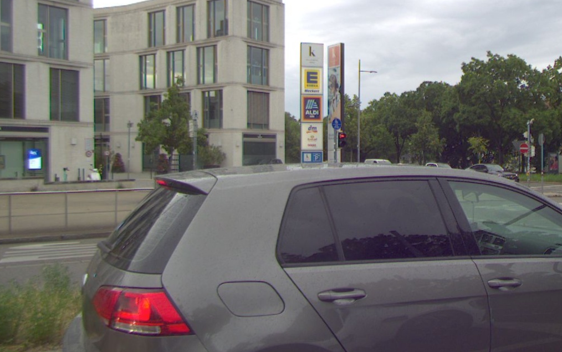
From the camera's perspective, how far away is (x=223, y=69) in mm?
49781

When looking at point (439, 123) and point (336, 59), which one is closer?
point (336, 59)

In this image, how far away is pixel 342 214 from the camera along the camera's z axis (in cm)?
357

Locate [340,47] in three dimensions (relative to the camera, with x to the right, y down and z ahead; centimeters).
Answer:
(429, -894, 3912)

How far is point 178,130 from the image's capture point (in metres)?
22.6

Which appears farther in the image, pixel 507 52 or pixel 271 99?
pixel 507 52

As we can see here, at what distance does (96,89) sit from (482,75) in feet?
135

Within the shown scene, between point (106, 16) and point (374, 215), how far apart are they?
6158 cm

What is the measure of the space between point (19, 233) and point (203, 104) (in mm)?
39996

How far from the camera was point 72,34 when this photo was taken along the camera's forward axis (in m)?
40.0

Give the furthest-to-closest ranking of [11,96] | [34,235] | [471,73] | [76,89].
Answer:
[471,73] → [76,89] → [11,96] → [34,235]

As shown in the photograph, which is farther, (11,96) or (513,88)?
(513,88)

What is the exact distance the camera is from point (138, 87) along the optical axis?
57.6 m

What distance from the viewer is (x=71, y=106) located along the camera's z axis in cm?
4046

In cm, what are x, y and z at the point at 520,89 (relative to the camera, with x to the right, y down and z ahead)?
(2653, -916, 5688)

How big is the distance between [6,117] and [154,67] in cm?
2030

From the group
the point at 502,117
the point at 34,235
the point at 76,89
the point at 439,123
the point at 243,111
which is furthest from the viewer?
the point at 439,123

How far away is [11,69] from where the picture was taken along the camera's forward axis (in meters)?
37.9

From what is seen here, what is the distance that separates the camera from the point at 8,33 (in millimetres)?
37675

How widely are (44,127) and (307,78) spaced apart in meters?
17.5

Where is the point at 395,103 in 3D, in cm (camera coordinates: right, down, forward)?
(1548, -939, 7200)

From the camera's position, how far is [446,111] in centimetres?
6363

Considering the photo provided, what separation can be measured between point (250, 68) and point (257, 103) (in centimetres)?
1034
